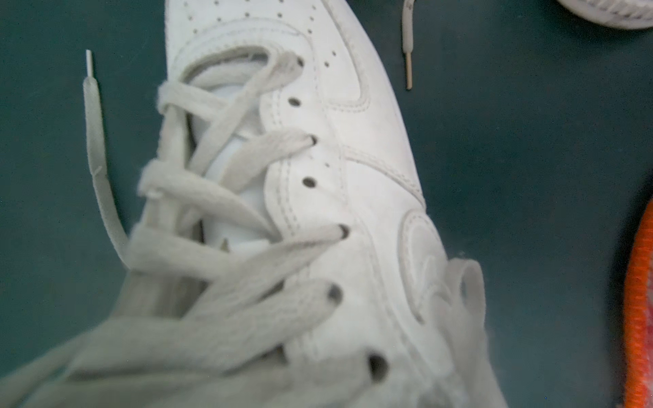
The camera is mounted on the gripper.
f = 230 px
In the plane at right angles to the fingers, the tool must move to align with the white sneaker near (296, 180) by 0.015 metres left and 0.063 metres up.
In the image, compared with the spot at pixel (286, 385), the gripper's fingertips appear higher.
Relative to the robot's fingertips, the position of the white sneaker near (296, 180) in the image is higher.
